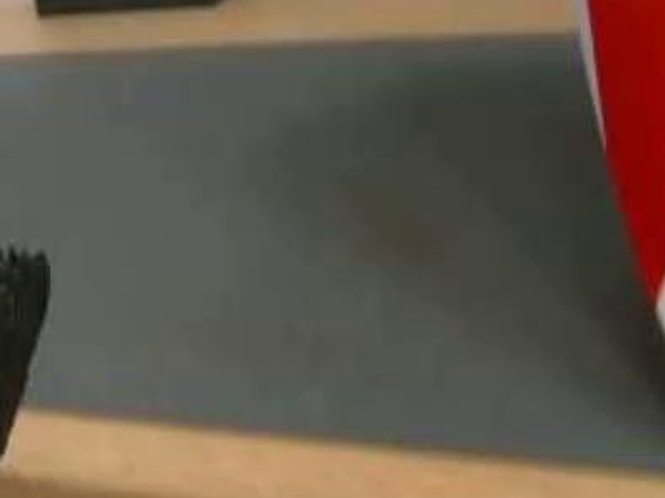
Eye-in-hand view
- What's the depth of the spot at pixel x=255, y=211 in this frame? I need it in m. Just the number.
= 0.409
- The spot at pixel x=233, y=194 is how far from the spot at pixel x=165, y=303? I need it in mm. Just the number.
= 91
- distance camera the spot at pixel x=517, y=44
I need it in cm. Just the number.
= 58.0
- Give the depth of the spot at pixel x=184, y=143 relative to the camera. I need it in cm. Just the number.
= 49.4
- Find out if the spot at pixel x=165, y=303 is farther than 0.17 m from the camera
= yes
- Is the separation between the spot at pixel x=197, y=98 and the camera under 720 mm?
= yes
